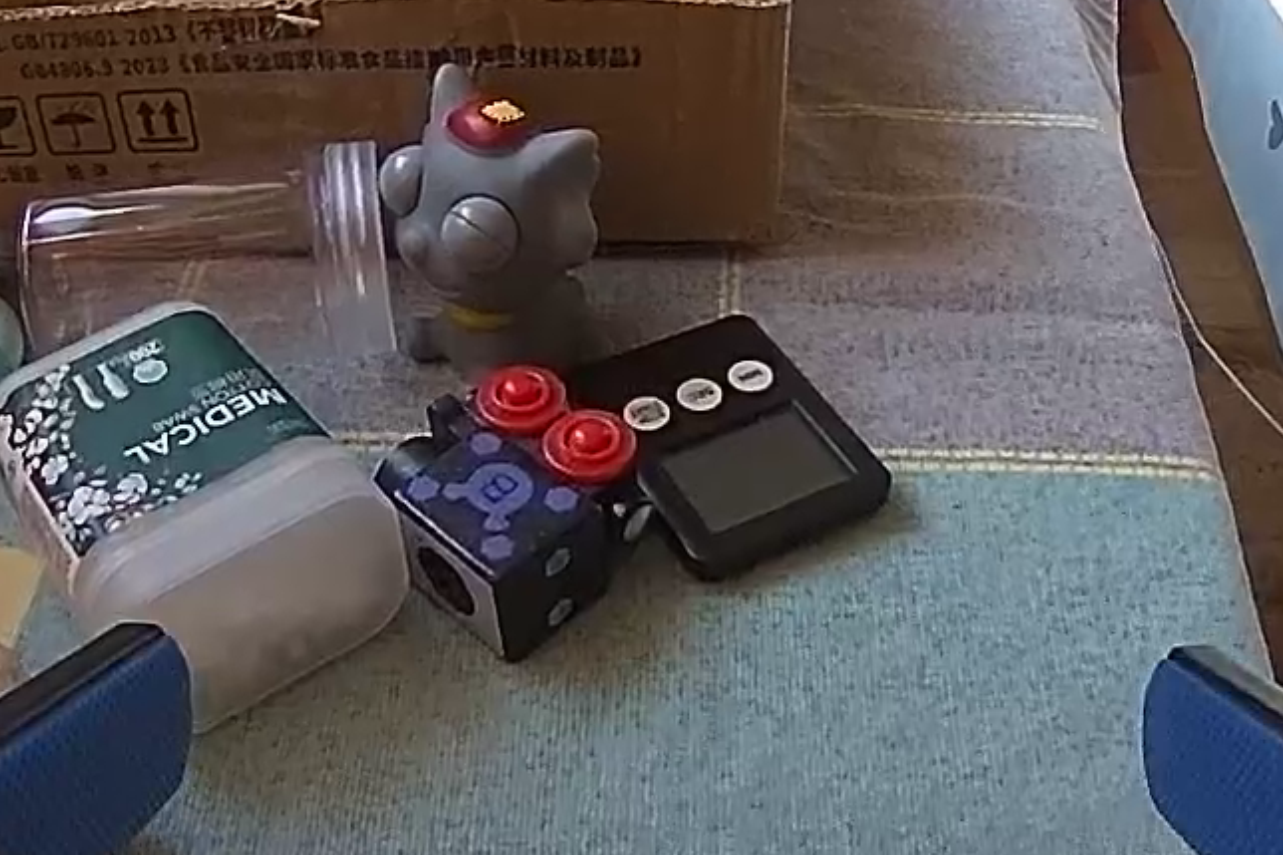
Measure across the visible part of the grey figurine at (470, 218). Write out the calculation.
Physical span ~ 4.7 cm
Edges: (396, 217), (595, 222)
Span in pixels = sqrt((595 - 396)**2 + (222 - 217)**2) = 199 px
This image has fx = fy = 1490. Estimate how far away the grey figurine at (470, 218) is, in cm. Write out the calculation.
Depth = focal length * physical span / span in pixels = 1490 * 4.7 / 199 = 35.2 cm
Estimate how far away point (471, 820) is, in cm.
27.5
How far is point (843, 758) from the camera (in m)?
0.29
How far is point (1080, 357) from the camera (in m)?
0.38
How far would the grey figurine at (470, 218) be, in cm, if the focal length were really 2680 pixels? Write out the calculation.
Depth = focal length * physical span / span in pixels = 2680 * 4.7 / 199 = 63.3 cm
